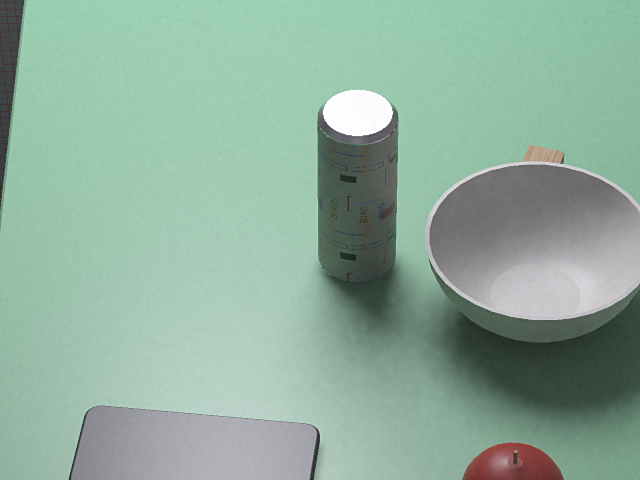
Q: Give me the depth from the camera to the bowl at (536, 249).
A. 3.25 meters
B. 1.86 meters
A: B
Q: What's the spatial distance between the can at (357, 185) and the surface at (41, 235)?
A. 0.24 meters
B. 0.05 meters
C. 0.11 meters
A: A
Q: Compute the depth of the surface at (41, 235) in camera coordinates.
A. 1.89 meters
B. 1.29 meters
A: A
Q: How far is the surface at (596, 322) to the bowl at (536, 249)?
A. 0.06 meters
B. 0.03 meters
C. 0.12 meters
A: C
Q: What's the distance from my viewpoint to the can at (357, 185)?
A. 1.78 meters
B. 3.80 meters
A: A
